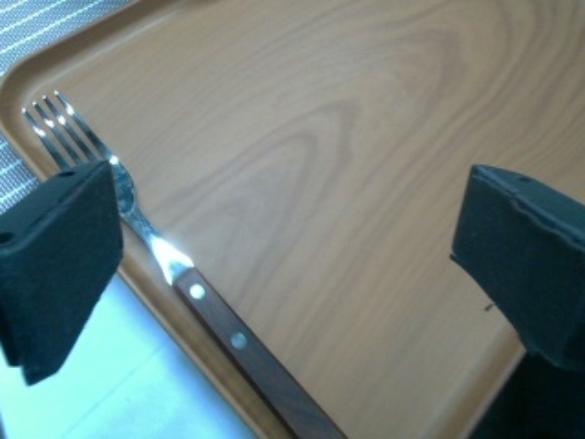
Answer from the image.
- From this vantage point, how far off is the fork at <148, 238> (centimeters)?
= 18
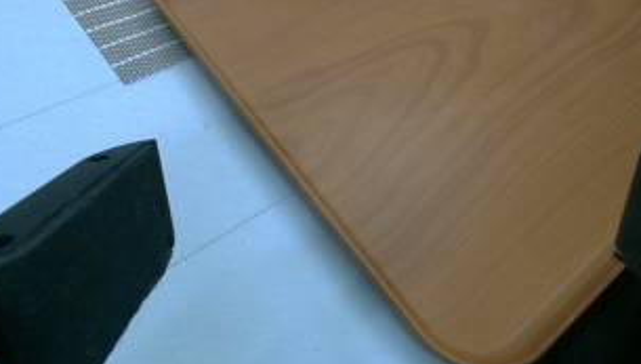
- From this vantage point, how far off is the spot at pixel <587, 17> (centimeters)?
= 27
